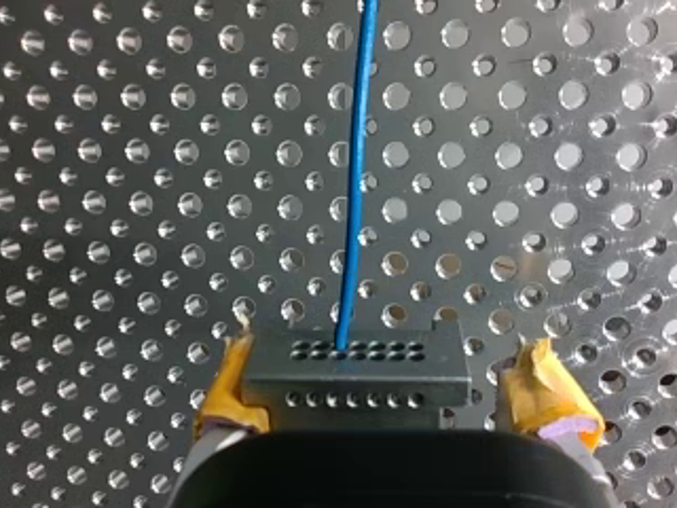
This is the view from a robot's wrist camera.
depth at the point at (127, 341) - 0.27 meters
depth at the point at (561, 286) - 0.22 meters
depth at the point at (51, 375) - 0.28 meters
depth at the point at (301, 392) - 0.12 meters
depth at the point at (9, 64) - 0.26 meters
depth at the point at (642, 252) - 0.22 meters
real distance the point at (51, 375) to the point at (240, 310) - 0.09 meters
